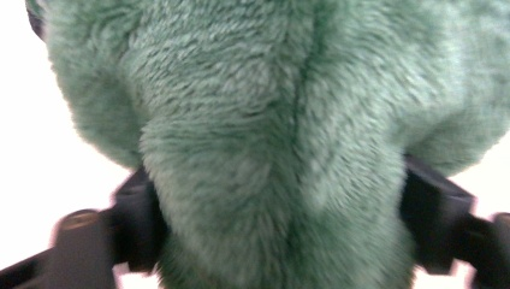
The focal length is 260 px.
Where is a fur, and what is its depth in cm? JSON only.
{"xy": [271, 149], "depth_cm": 7.1}
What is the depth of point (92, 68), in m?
0.07
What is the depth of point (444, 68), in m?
0.07
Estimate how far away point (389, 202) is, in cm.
7.5
